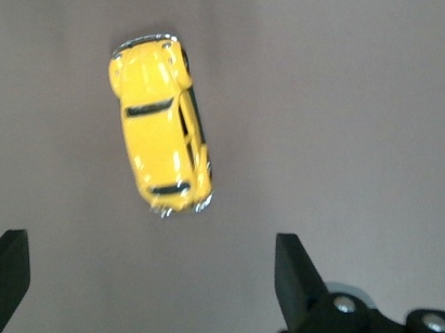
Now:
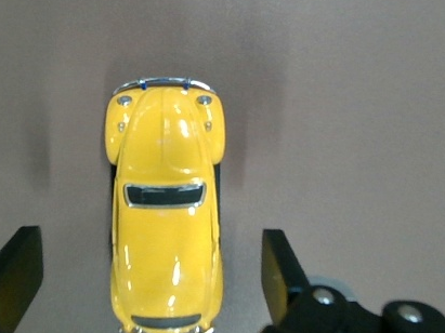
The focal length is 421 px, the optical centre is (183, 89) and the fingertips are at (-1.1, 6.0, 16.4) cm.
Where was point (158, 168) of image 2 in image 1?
[142, 93]
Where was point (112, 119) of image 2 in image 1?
[111, 70]
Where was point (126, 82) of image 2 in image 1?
[121, 47]
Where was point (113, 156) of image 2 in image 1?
[117, 93]
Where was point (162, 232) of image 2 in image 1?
[150, 131]
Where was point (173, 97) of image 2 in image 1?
[147, 49]
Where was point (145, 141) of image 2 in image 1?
[132, 79]
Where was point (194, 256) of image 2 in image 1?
[174, 143]
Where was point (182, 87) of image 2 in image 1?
[154, 40]
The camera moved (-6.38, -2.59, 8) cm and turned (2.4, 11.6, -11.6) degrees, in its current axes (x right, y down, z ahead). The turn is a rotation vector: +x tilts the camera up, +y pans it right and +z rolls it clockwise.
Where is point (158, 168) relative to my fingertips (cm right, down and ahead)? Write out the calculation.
In image 1: (142, 93)
Lens distortion: small
Corrected for the turn = (142, 93) rotated by (-2.4, -11.6, 11.6) degrees = (52, 94)
Shift in x = 52 − 158 = -106 px
Pixels from centre = 52 − 183 = -131 px
Depth = (focal length × move right − pixels from centre × move ahead) / shift = (421 × (-6.38) − (-131) × 8) / (-106) = (-2685.98 − (-1048)) / (-106) = -1637.98 / (-106) = 15.5 cm
Right of the camera = (x − centre x) × depth / focal length = (158 − 183) × 15.5 / 421 = -0.9 cm
Down from the camera = (y − centre y) × depth / focal length = (168 − 89) × 15.5 / 421 = 2.9 cm
Offset = (right, down, depth) − fingertips = (-0.9, 2.9, 15.5) − (-1.1, 6.0, 16.4) = (0.2, -3.1, -0.9) cm
If I closed now, would that point be between the fingertips? no
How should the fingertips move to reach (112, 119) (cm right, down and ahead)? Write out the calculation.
In image 1: (111, 70)
Lens distortion: small
Corrected for the turn = (111, 70) rotated by (-2.4, -11.6, 11.6) degrees = (24, 63)
Shift in x = 24 − 112 = -88 px
Pixels from centre = 24 − 183 = -159 px
Depth = (focal length × move right − pixels from centre × move ahead) / shift = (421 × (-6.38) − (-159) × 8) / (-88) = (-2685.98 − (-1272)) / (-88) = -1413.98 / (-88) = 16.1 cm
Right of the camera = (x − centre x) × depth / focal length = (112 − 183) × 16.1 / 421 = -2.7 cm
Down from the camera = (y − centre y) × depth / focal length = (119 − 89) × 16.1 / 421 = 1.1 cm
Offset = (right, down, depth) − fingertips = (-2.7, 1.1, 16.1) − (-1.1, 6.0, 16.4) = (-1.6, -4.9, -0.3) cm
If I closed now, would that point be between the fingertips? no
